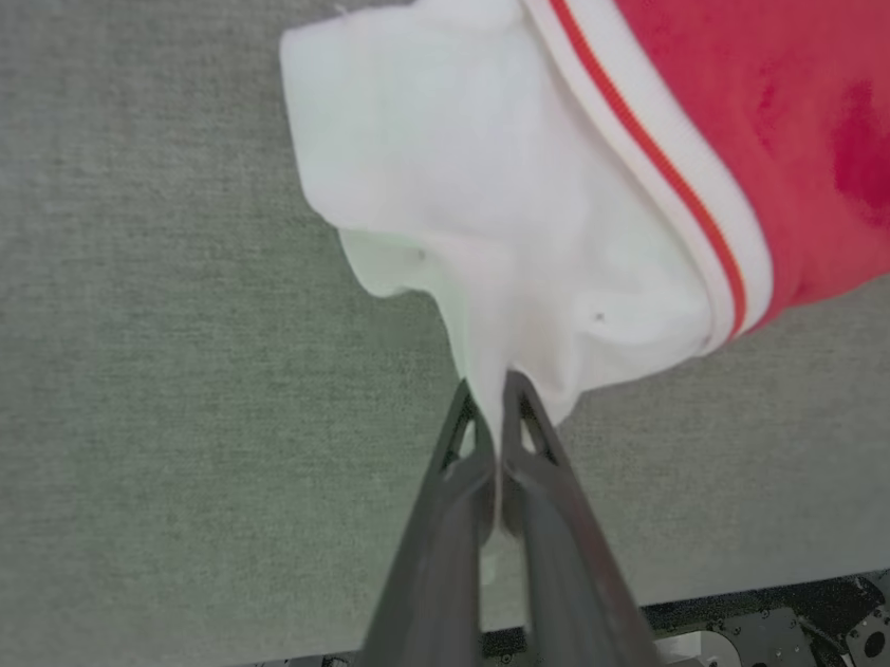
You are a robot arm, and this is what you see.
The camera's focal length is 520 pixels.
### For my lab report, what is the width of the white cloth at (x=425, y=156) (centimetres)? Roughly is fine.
6 cm

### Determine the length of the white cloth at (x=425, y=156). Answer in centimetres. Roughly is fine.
9 cm

